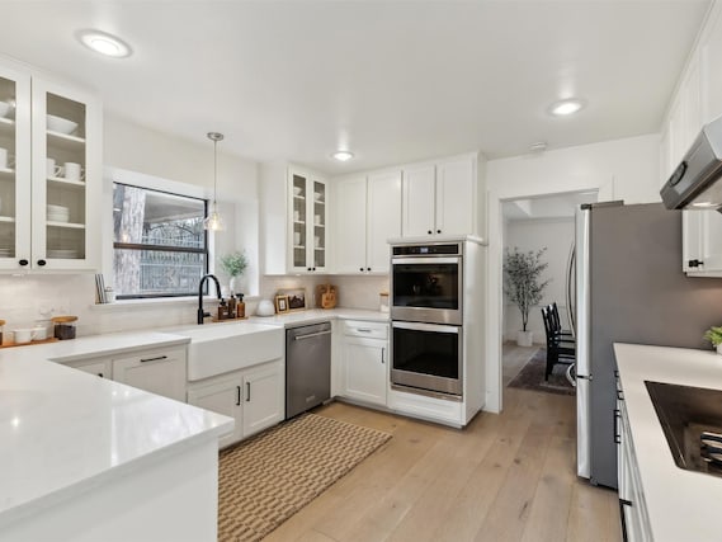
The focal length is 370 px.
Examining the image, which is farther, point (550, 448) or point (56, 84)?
point (550, 448)

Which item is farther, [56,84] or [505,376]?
[505,376]

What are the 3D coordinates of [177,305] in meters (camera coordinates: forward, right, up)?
(3.21, -1.57, -0.29)

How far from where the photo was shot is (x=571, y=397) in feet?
12.7

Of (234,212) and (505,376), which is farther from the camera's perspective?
(505,376)

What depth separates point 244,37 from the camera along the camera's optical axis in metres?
1.81

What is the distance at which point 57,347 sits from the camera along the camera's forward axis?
86.5 inches

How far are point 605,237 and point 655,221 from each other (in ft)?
0.89

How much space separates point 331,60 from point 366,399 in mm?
2887

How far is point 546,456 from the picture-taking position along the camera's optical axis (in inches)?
104

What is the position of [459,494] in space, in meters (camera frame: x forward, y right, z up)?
(2.21, 0.61, -1.36)

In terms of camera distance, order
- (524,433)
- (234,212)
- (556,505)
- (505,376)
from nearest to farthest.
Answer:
(556,505) < (524,433) < (234,212) < (505,376)

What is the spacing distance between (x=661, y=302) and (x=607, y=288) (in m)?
0.29

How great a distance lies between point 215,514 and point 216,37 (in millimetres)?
1995

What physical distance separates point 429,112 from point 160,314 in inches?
105

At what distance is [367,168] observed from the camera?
13.1 feet

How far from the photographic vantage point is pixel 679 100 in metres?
2.05

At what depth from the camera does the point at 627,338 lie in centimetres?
218

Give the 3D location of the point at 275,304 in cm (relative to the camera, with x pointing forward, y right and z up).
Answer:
(396, -90, -35)

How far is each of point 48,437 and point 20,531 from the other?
286mm

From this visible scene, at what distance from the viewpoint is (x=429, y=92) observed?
2288mm

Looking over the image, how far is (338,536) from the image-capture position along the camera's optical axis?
1882 mm

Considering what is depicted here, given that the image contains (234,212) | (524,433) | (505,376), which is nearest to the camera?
(524,433)
